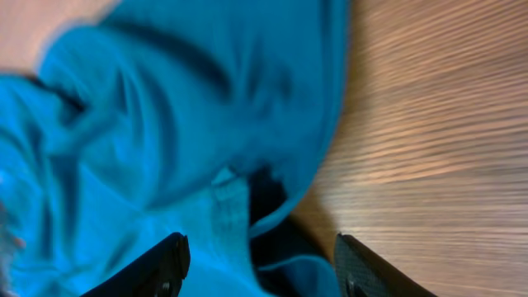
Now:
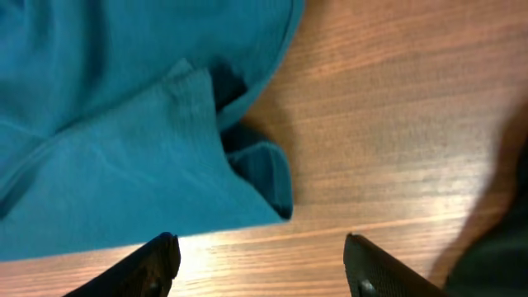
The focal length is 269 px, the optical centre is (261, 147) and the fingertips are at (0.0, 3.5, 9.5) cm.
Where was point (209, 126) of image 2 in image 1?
[242, 238]
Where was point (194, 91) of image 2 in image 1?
[232, 200]
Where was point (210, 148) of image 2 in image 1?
[242, 259]
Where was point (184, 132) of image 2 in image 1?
[223, 238]
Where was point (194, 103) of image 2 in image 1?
[232, 211]
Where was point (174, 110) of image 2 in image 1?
[217, 214]
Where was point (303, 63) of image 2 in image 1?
[347, 170]
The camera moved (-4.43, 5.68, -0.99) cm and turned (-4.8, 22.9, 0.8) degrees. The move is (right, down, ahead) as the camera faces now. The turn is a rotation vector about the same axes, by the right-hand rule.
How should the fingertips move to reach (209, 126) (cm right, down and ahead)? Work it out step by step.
Same point in image 1: (242, 238)
Lens distortion: small
With the camera's turn undone = (242, 238) rotated by (4.8, -22.9, -0.8) degrees = (128, 223)
Parallax in y = 223 - 126 = 97 px
Pixels from centre = 223 - 147 = 76 px
Depth = (focal length × move down - pixels from centre × move ahead) / parallax = (269 × 5.68 - 76 × (-0.99)) / 97 = (1527.92 - (-75.24)) / 97 = 1603.16 / 97 = 16.5 cm
Right of the camera = (x - centre x) × depth / focal length = (209 - 261) × 16.5 / 269 = -3.2 cm
Down from the camera = (y - centre y) × depth / focal length = (126 - 147) × 16.5 / 269 = -1.3 cm
Offset = (right, down, depth) - fingertips = (-3.2, -1.3, 16.5) - (0.0, 3.5, 9.5) = (-3.2, -4.8, 7.0) cm
Would closing now pinch that exact spot? no
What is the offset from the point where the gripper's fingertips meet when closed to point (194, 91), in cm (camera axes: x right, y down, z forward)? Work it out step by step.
Same point in image 1: (232, 200)
Lens distortion: small
With the camera's turn undone = (232, 200) rotated by (4.8, -22.9, -0.8) degrees = (114, 183)
Parallax in y = 183 - 91 = 92 px
Pixels from centre = 183 - 147 = 36 px
Depth = (focal length × move down - pixels from centre × move ahead) / parallax = (269 × 5.68 - 36 × (-0.99)) / 92 = (1527.92 - (-35.64)) / 92 = 1563.56 / 92 = 17.0 cm
Right of the camera = (x - centre x) × depth / focal length = (194 - 261) × 17.0 / 269 = -4.2 cm
Down from the camera = (y - centre y) × depth / focal length = (91 - 147) × 17.0 / 269 = -3.5 cm
Offset = (right, down, depth) - fingertips = (-4.2, -3.5, 17.0) - (0.0, 3.5, 9.5) = (-4.2, -7.0, 7.5) cm
Would closing now pinch that exact spot? no
